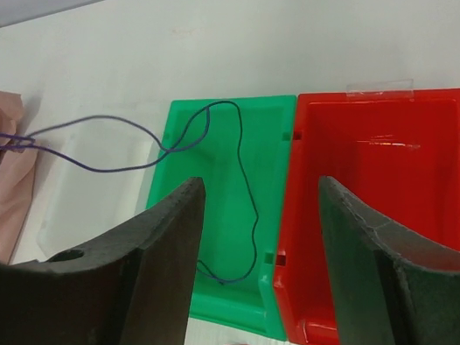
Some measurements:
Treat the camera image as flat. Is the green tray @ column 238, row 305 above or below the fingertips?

The green tray @ column 238, row 305 appears below the fingertips in the camera image.

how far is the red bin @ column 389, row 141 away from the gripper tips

My estimate: 20.5 cm.

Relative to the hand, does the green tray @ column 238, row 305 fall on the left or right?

Left!

